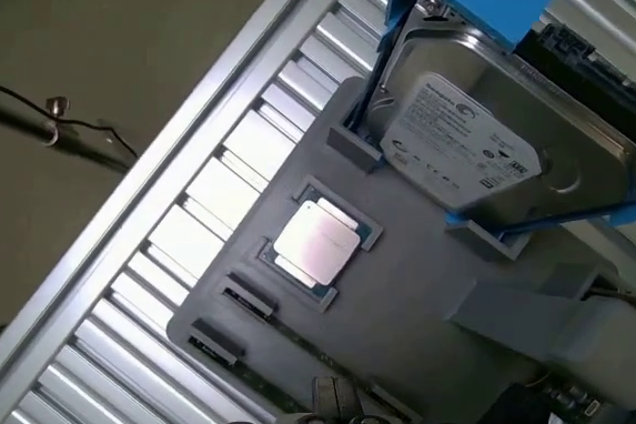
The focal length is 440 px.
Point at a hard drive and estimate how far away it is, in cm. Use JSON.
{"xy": [466, 128], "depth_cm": 17.3}
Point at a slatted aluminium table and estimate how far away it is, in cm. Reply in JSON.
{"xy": [177, 249], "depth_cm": 28.6}
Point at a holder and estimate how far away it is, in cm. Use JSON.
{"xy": [410, 316], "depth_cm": 27.7}
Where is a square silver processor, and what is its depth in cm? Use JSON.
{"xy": [316, 242], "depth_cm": 26.3}
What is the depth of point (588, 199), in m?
0.163
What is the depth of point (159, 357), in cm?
28.9
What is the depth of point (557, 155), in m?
0.152
